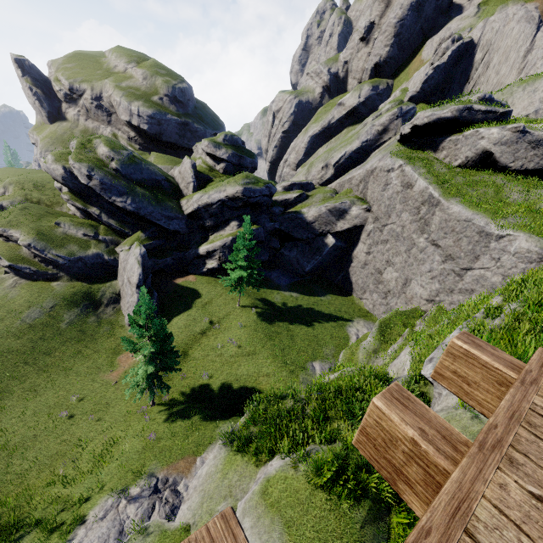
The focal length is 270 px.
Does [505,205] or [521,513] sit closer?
[521,513]

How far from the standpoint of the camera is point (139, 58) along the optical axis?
56938 mm

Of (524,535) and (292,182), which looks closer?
(524,535)

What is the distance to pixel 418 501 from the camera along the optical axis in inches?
65.1

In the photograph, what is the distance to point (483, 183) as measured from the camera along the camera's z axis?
2544 centimetres

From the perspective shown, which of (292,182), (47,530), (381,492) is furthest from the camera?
(292,182)

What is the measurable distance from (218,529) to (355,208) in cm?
3640

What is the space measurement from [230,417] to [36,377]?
18.8 meters

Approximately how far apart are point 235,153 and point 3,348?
3462 centimetres

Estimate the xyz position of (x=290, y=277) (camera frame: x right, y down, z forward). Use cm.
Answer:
(283, 94, 4019)

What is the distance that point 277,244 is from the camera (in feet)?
126

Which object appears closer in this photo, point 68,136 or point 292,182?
point 292,182

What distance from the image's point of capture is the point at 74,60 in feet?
190

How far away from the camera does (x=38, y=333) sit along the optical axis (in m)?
27.5

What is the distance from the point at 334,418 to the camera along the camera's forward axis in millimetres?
10938

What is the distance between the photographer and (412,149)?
3123 cm

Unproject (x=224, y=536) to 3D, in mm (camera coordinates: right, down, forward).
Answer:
(-187, 1056, 1081)

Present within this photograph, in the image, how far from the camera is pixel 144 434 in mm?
18688

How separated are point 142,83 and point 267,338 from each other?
56572 mm

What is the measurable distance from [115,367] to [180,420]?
11.1 metres

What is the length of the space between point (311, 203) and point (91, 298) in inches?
1204

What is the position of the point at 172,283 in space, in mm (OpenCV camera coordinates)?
(-12833, 1597, 35250)

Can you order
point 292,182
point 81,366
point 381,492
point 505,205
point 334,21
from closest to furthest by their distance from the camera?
point 381,492 → point 505,205 → point 81,366 → point 292,182 → point 334,21
